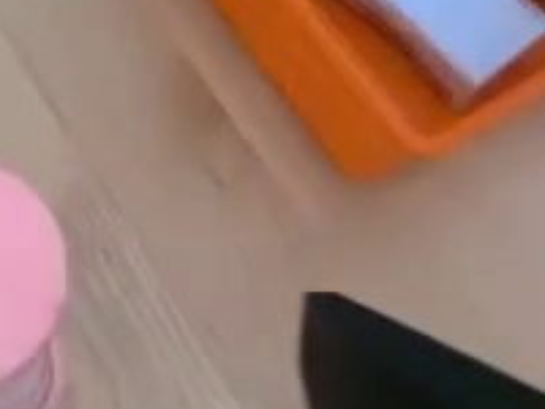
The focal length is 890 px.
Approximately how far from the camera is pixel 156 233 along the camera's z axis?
0.857ft

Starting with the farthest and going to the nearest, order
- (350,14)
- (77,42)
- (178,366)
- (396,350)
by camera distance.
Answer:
(350,14) → (77,42) → (178,366) → (396,350)

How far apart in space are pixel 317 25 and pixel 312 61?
21mm

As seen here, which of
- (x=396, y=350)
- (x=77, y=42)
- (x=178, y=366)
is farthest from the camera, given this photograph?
(x=77, y=42)

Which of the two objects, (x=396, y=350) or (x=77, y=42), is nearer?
(x=396, y=350)

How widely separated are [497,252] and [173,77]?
0.108 m

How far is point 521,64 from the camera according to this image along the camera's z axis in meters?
0.298

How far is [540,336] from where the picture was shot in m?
0.275

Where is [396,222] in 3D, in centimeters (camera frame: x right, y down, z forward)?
(3.4, 0.5, 27.9)

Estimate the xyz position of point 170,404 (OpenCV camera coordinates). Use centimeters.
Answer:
(-2.8, 5.5, 24.4)

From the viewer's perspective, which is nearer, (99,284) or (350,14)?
(99,284)

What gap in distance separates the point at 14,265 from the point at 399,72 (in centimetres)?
17.5

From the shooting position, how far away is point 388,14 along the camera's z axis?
29.0 cm

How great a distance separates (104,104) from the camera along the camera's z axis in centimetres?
27.3

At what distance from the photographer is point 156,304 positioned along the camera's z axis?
0.253m

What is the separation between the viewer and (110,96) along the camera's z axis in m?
0.274

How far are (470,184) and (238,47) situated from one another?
0.266ft

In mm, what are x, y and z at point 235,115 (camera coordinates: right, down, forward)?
(-12, -28, 281)

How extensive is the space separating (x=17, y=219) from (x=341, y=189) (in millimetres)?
142

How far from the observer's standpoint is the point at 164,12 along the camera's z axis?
28.9 cm

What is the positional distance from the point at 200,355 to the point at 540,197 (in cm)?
11.5

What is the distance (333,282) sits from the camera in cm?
26.8
